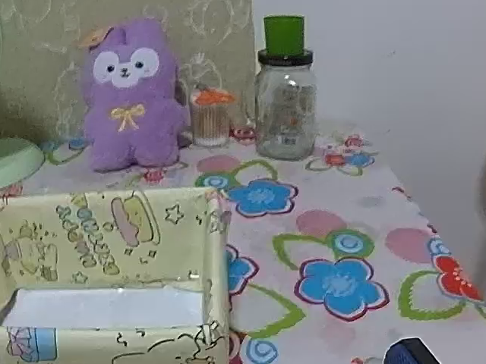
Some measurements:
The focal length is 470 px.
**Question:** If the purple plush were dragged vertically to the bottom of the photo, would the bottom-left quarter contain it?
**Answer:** Yes.

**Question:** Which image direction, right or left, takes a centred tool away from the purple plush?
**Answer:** Right.

